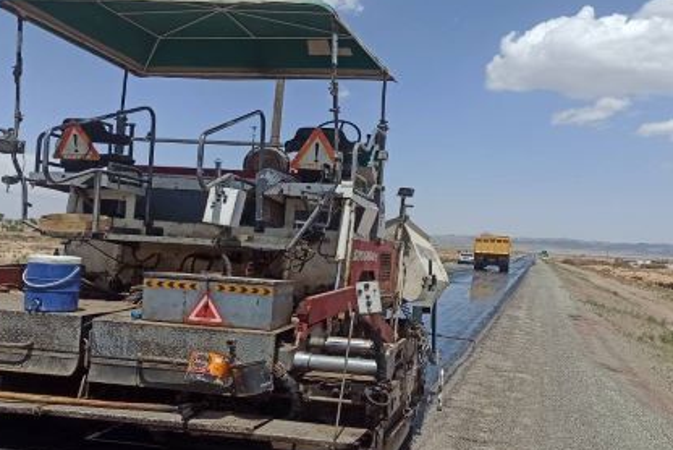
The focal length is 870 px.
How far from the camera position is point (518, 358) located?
14950 mm

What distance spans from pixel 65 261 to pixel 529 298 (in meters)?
28.8

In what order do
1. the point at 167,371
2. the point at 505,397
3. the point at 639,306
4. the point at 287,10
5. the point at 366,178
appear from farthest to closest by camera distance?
the point at 639,306, the point at 505,397, the point at 366,178, the point at 287,10, the point at 167,371

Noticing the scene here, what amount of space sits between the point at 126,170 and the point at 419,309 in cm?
377

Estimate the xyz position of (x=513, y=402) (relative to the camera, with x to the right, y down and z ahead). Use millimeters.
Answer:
(2093, 2100, 10494)

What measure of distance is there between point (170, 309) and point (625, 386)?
9255mm

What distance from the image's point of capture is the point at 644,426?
990 cm

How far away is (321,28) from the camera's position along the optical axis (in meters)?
7.61

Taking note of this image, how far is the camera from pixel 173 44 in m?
9.15

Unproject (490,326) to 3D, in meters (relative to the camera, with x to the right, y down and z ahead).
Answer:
(3.57, 2.34, 20.49)

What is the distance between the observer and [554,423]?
935 centimetres

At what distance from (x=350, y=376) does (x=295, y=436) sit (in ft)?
2.35

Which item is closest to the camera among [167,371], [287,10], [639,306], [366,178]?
[167,371]

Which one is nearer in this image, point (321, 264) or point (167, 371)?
point (167, 371)

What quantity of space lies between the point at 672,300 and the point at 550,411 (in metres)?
41.4

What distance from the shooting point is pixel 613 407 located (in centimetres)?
1091

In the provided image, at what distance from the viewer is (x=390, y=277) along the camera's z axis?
8.98 metres

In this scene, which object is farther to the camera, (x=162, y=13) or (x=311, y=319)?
(x=162, y=13)

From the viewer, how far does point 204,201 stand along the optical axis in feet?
24.0

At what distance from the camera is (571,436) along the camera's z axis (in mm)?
8763

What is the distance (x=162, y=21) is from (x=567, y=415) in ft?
20.0

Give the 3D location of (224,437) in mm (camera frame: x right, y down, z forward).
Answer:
(-787, 1489, 6063)

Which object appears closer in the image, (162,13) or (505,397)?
(162,13)
